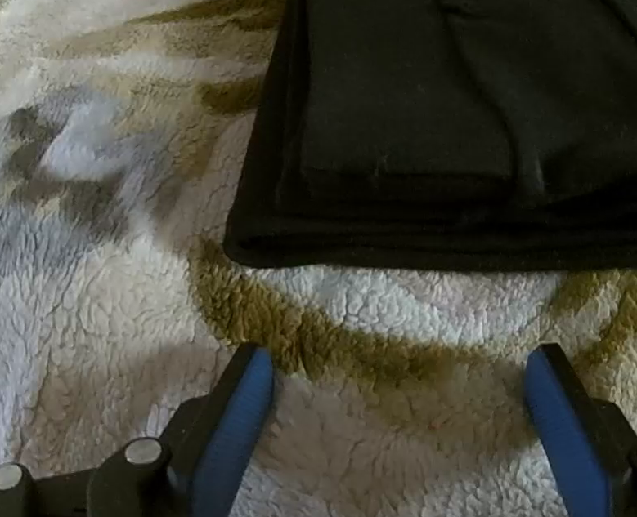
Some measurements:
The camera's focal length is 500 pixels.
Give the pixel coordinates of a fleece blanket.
(77, 330)

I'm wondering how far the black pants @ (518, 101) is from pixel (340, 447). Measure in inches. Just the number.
3.9

